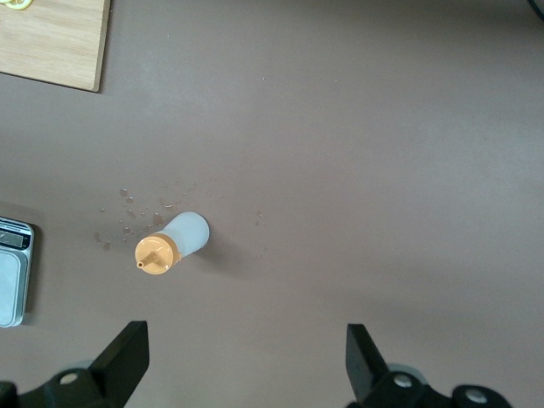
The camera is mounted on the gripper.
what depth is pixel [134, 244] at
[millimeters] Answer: 618 mm
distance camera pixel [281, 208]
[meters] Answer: 0.589 m
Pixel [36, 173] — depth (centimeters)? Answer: 61.4 cm
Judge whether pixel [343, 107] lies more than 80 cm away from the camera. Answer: No
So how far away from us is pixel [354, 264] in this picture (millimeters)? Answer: 592 mm
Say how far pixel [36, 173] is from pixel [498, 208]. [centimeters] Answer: 81.6 cm
